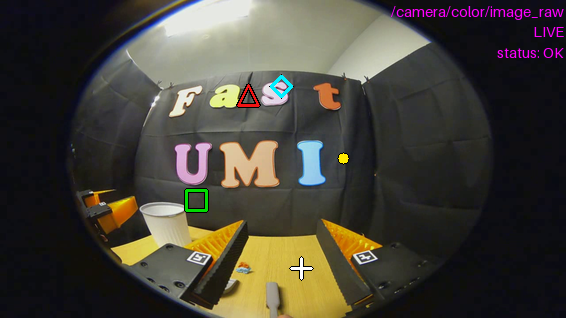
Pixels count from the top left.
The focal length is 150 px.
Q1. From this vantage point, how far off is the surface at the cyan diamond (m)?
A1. 0.764

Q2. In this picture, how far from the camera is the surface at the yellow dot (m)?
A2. 0.751

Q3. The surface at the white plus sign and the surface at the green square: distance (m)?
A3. 0.682

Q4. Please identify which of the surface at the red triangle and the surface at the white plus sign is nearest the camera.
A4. surface at the white plus sign

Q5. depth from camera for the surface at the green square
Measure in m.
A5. 0.733

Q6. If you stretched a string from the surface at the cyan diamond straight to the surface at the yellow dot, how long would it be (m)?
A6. 0.623

